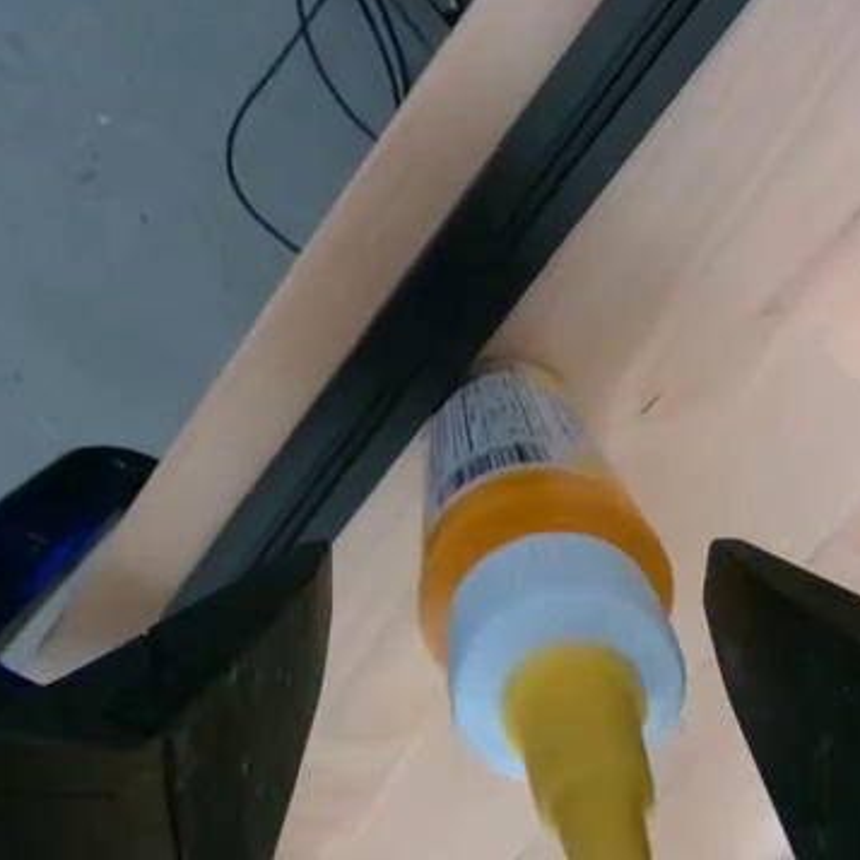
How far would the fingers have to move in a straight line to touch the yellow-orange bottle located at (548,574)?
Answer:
Roughly 2.4 centimeters.
